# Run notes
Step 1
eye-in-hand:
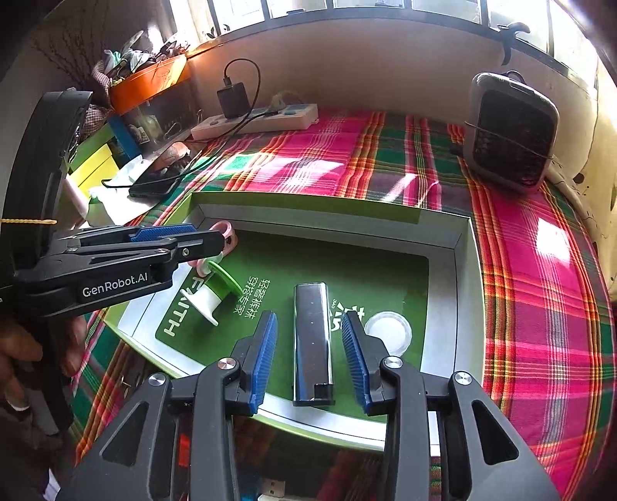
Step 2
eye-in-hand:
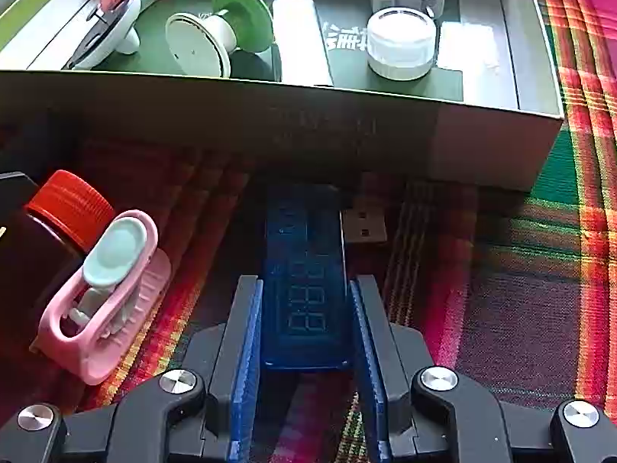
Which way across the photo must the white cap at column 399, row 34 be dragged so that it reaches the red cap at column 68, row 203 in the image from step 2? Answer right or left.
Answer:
Left.
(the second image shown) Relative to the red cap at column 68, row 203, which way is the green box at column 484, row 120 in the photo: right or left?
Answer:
Right.
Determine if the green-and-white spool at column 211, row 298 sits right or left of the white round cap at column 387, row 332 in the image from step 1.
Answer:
Left.
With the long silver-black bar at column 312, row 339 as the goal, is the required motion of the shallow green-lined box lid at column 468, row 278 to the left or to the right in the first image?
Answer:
Left.
